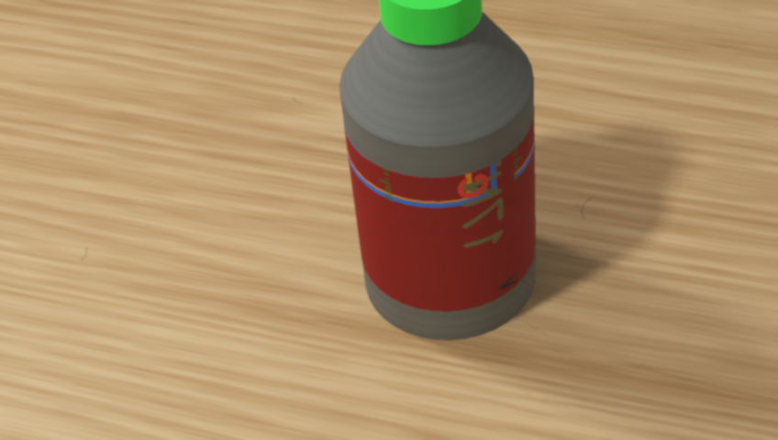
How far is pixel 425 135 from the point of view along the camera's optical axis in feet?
1.461

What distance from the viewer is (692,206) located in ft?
1.784

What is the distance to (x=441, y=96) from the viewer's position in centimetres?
44.2

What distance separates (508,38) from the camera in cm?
46.4

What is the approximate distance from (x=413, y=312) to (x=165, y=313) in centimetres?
8.9

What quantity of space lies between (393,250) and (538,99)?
0.132 meters

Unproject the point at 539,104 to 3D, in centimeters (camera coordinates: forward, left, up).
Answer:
(58.8, -5.8, 4.5)

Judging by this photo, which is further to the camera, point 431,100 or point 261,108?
point 261,108

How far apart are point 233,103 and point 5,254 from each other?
0.358 ft

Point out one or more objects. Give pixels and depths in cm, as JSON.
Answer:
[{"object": "bottle", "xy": [442, 168], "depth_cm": 45.2}]

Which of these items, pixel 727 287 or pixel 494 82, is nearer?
pixel 494 82

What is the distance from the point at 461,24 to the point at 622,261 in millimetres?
131

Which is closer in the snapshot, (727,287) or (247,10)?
(727,287)

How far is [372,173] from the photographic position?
465 mm

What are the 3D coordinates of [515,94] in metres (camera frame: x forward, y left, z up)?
(0.453, -0.038, 0.037)

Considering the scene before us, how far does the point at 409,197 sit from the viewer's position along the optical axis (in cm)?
46.3

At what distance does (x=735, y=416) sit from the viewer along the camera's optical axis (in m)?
0.479

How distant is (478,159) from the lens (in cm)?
45.3
